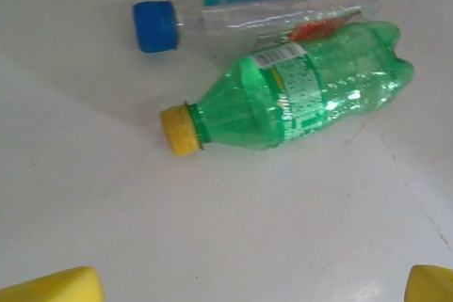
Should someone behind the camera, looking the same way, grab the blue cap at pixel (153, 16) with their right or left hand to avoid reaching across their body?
left

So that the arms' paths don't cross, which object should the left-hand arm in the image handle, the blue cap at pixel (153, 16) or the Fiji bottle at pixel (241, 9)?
the blue cap

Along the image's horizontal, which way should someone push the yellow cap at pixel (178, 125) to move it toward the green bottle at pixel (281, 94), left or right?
right

